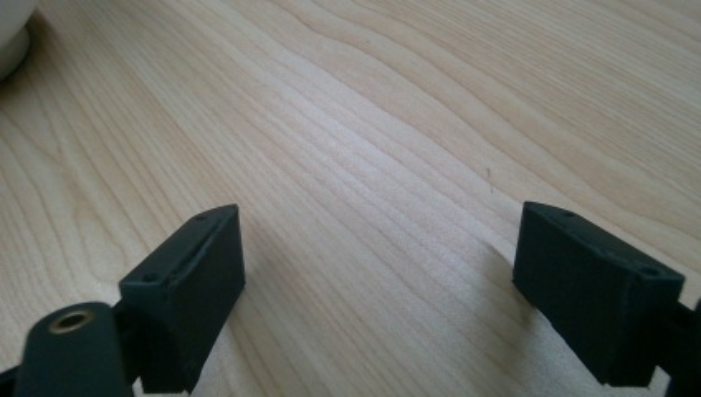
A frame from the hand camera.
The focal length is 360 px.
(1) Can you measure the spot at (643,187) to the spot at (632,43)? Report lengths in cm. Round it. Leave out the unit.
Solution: 7
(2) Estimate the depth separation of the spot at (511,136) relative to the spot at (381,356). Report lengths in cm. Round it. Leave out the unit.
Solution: 3
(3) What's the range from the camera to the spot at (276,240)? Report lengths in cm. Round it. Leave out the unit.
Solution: 11
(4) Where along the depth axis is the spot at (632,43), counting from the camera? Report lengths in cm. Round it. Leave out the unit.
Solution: 15
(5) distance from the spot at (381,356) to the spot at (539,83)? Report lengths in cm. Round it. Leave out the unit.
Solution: 12
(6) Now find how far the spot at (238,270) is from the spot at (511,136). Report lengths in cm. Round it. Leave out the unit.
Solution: 10
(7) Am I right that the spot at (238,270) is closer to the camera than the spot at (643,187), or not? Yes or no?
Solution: yes
